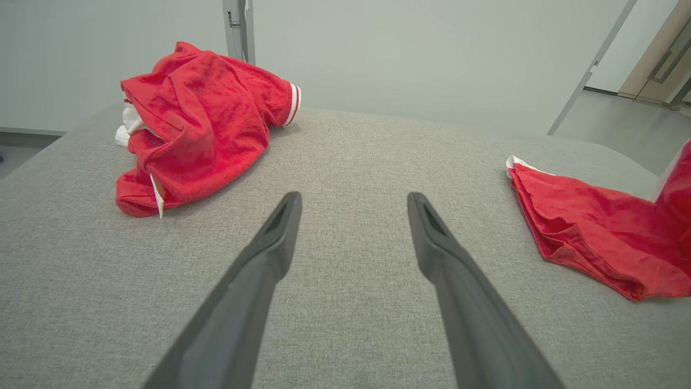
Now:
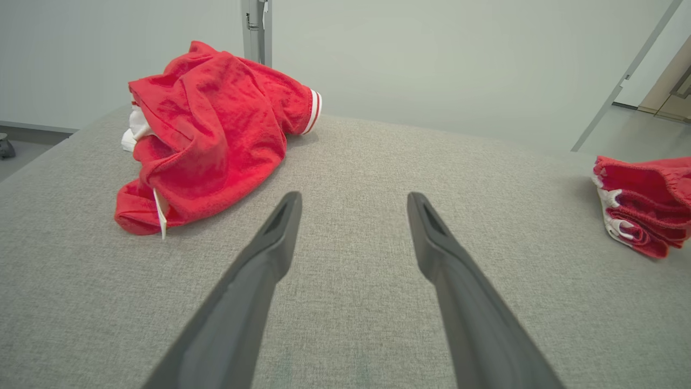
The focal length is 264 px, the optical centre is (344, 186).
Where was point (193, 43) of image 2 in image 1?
[178, 44]
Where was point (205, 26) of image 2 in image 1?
[189, 25]
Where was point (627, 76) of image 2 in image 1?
[596, 63]
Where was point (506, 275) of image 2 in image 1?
[465, 240]
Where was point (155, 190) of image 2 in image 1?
[152, 175]
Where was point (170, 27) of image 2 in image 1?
[154, 27]
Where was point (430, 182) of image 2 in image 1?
[402, 164]
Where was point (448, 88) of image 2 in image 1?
[426, 79]
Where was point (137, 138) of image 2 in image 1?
[130, 132]
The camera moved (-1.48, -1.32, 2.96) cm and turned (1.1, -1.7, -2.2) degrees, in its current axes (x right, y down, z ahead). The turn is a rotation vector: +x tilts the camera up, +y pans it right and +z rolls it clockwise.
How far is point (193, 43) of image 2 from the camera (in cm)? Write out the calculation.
In image 1: (178, 44)
Lens distortion: small
Without the rotation = (178, 44) rotated by (-1.1, 1.7, 2.2) degrees = (196, 47)
Shift in y = 47 − 43 = 4 px, too small to triangulate
Depth by eye ≈ 24.8 cm
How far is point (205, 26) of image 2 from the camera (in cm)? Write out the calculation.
In image 1: (189, 25)
Lens distortion: small
Without the rotation = (189, 25) rotated by (-1.1, 1.7, 2.2) degrees = (207, 29)
Shift in y = 29 − 26 = 3 px, too small to triangulate
Depth by eye ≈ 59.0 cm
